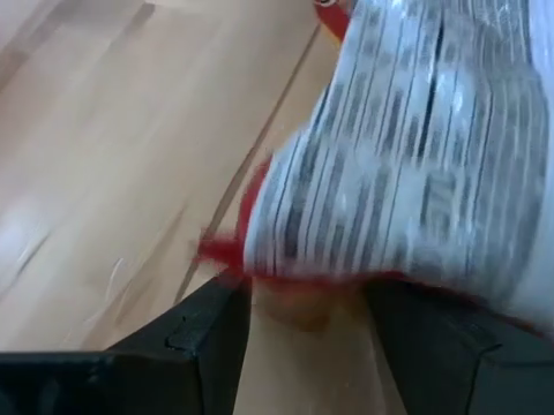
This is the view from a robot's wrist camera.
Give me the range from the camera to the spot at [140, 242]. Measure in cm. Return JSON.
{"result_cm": 12.0}
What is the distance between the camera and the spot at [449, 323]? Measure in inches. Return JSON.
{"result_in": 2.7}
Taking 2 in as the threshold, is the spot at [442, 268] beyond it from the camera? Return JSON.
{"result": true}
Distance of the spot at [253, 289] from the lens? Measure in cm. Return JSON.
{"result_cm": 10.8}
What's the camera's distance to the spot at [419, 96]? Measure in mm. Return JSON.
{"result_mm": 86}
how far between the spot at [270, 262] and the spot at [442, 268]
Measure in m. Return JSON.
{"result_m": 0.038}
